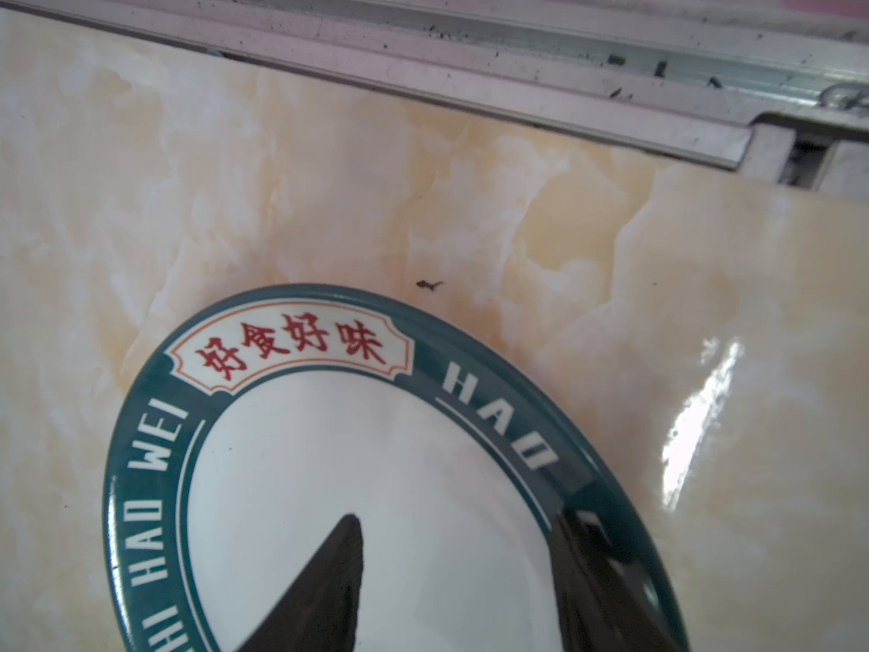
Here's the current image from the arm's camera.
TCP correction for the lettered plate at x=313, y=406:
Left: 5.1 centimeters, up: 0.5 centimeters.
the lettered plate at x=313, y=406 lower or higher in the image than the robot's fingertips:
Higher.
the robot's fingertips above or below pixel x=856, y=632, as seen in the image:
Above.
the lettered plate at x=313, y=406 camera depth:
13.2 centimeters.
